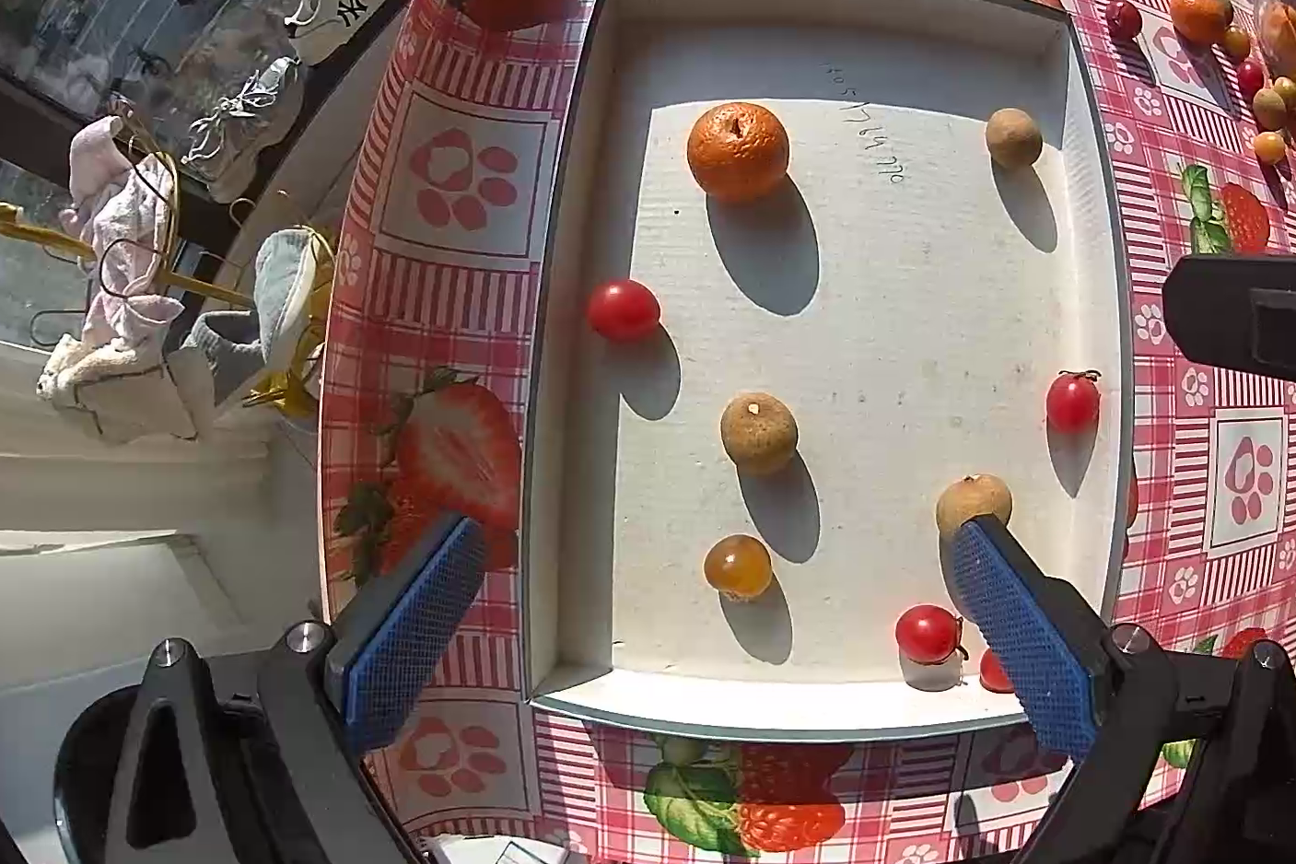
Image question: is the mandarin up or down from the amber berry? Format: JSON Answer: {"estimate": "up"}
Fingers open to 2 cm. Is the mandarin narrow enough for them? Format: JSON Answer: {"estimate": false}
The shallow white tray near x=1095, y=239 is fixed in place; which horizontal direction should the amber berry be shifted to reach it? Format: JSON Answer: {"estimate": "right"}
The mandarin is the target. Which way does the shallow white tray near x=1095, y=239 have to move in the image to reach it, right or left? Format: JSON Answer: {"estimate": "left"}
